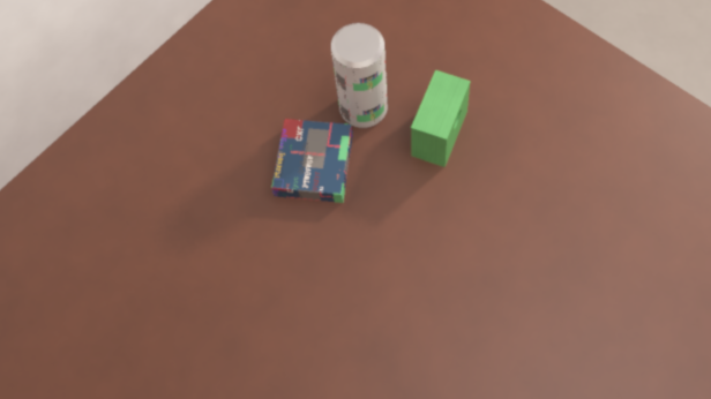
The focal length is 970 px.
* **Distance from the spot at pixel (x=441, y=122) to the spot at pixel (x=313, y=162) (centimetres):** 14.3
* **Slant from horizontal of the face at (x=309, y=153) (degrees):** 0
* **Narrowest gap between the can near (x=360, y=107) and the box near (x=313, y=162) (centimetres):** 0.7
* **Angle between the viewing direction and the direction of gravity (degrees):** 24
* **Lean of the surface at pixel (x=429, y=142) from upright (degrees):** 0
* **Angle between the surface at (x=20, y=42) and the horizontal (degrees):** 90
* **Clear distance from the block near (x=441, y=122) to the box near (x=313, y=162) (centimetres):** 6.6
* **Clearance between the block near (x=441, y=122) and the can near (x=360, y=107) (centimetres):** 4.4
